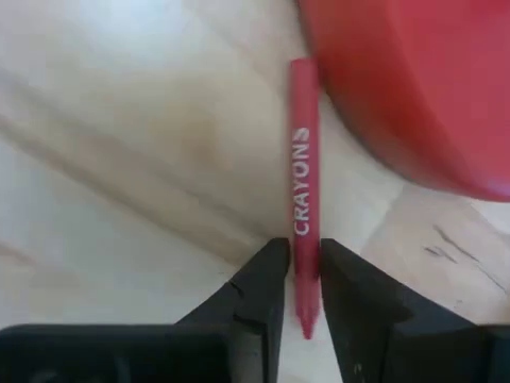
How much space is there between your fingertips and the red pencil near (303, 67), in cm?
5.5 centimeters
